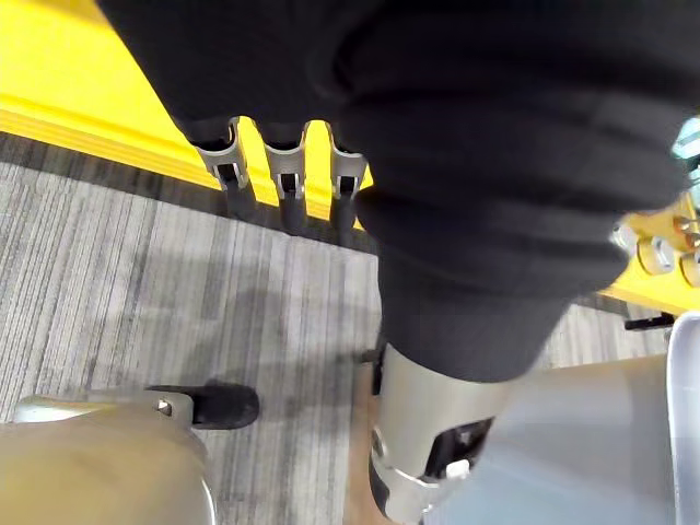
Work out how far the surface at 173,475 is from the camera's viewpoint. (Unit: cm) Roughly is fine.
17
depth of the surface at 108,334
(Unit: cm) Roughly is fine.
51
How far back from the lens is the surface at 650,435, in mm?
260
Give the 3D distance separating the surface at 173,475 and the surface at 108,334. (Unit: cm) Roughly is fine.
44
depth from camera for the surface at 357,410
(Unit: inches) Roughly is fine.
25
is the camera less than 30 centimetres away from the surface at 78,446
yes
